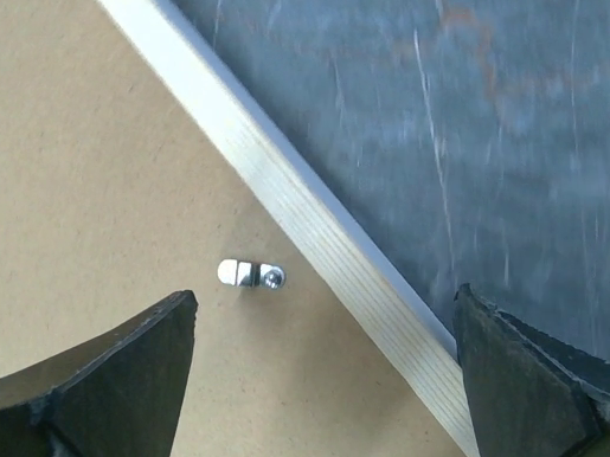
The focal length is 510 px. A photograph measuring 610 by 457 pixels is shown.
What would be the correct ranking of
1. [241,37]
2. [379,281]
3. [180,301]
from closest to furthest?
[180,301] < [379,281] < [241,37]

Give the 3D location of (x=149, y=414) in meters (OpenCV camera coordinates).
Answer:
(-0.033, 0.040, 0.110)

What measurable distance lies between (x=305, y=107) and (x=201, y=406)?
0.371 feet

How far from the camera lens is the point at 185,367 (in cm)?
13.8

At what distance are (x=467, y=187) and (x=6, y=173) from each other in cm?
17.6

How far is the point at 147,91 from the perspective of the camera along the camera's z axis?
0.183 metres

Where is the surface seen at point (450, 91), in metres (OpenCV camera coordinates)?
(0.045, -0.042, 0.157)

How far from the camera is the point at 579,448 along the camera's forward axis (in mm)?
71

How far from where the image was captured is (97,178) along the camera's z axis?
0.192m

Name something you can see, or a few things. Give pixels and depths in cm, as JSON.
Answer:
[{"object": "rails", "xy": [250, 272], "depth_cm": 17.1}, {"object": "rail", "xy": [302, 211], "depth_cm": 16.4}, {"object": "board", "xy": [7, 171], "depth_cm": 20.7}]

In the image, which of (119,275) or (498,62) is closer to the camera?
(498,62)

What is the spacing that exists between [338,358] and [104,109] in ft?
0.399

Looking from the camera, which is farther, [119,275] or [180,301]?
[119,275]

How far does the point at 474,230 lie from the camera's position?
0.509ft

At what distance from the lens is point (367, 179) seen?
0.543 feet

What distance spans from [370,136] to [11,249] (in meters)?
0.150

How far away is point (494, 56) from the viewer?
152 millimetres

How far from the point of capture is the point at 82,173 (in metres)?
0.195
